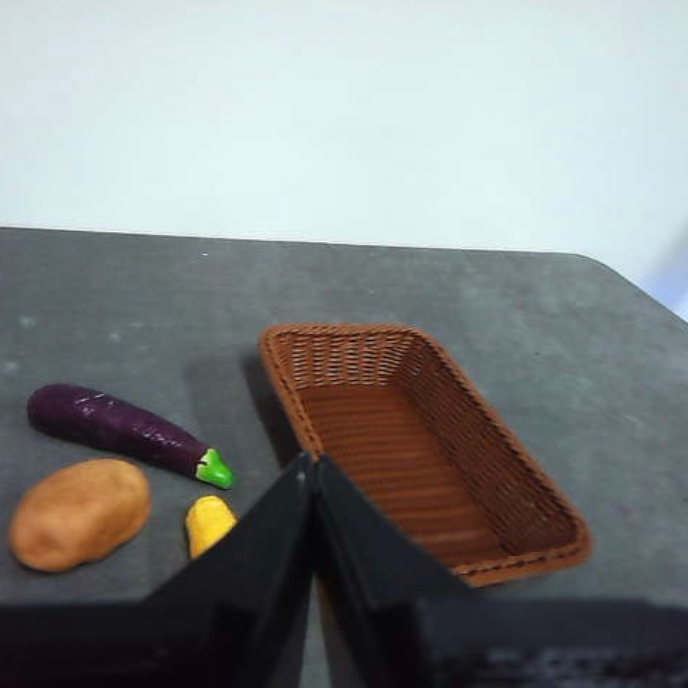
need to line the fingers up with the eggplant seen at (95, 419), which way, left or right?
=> Left, judging by the image.
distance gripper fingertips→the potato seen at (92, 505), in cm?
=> Roughly 31.3 cm.
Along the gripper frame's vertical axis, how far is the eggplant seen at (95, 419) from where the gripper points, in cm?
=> It's 15.6 cm down in the gripper's frame.
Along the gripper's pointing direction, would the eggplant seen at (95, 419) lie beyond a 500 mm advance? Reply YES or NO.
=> NO
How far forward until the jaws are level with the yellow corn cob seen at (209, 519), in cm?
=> Looks like 26.3 cm.
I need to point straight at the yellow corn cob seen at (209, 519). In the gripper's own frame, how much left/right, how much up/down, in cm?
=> It's 7.0 cm left and 19.7 cm down.
